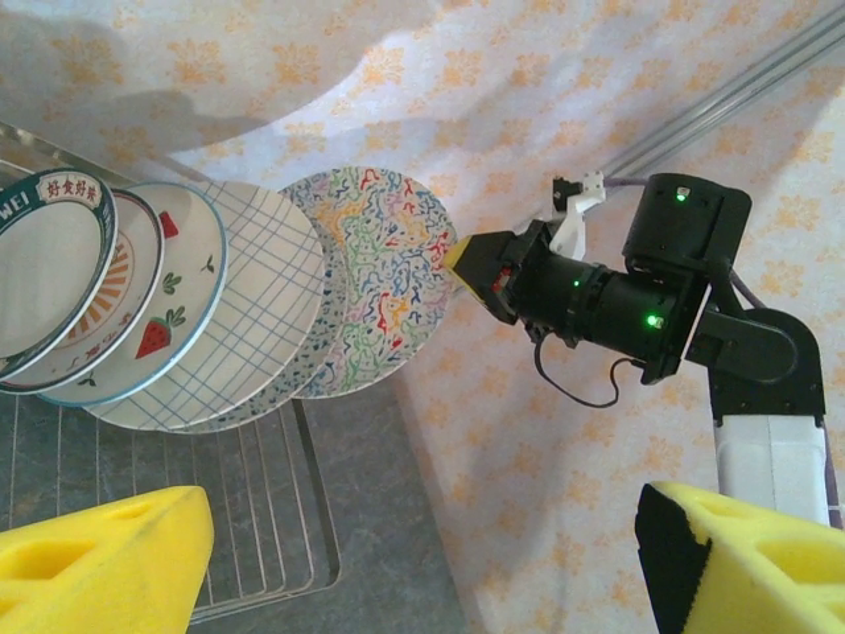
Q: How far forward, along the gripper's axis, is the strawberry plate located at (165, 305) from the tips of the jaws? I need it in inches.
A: 12.2 inches
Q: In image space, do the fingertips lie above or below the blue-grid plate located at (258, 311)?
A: below
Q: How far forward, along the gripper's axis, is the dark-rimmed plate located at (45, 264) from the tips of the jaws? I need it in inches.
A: 11.5 inches
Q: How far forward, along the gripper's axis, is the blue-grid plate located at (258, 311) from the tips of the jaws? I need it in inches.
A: 13.4 inches
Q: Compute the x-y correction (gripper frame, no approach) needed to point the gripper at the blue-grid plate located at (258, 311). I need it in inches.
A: 5.7 inches to the left, then 4.7 inches down
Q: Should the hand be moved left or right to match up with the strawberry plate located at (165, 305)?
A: left
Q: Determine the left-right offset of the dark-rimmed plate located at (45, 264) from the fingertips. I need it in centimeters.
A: 28.3 centimeters to the left
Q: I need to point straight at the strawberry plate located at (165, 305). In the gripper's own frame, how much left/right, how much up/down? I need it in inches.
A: 8.2 inches to the left, then 4.0 inches down
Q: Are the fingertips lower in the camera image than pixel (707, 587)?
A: no
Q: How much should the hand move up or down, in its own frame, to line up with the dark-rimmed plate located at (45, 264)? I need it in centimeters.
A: 6.0 centimeters down
